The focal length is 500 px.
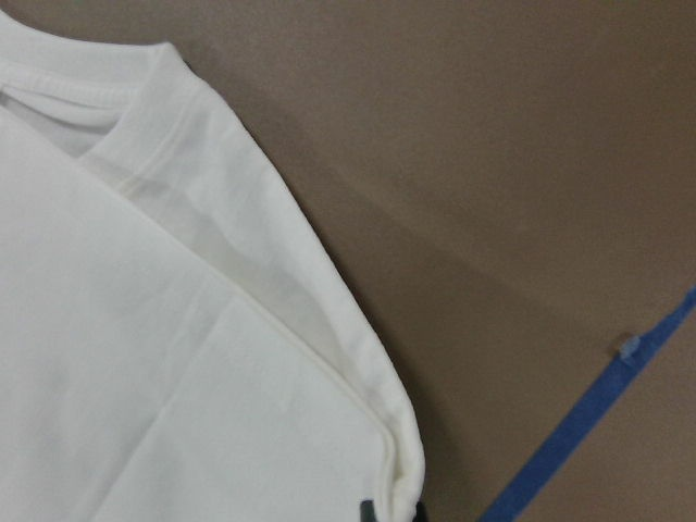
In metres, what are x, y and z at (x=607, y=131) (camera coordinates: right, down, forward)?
(0.094, -0.047, 0.182)

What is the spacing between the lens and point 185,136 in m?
0.21

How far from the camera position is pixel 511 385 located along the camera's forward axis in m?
0.19

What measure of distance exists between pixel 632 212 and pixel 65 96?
23.3cm

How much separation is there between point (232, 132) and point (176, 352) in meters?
0.09

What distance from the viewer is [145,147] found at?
0.21 m

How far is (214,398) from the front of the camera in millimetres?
198

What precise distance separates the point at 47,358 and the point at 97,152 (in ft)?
0.30

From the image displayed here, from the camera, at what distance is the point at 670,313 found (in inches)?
7.04

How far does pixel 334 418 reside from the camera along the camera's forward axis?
0.17 meters

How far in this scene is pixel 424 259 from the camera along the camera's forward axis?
19.3 cm

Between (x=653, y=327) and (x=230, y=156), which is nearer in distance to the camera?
(x=653, y=327)

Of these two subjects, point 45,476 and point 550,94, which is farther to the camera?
point 45,476

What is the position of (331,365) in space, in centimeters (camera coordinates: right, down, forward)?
(-0.7, 3.8, 18.0)

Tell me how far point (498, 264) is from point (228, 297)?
0.343 ft

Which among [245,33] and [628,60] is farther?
[245,33]

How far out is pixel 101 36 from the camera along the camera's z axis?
8.46 inches

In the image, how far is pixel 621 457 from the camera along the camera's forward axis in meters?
0.18

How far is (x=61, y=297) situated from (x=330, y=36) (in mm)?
158

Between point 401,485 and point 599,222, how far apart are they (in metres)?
0.12

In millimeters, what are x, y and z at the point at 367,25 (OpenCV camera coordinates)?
(7, -92, 197)
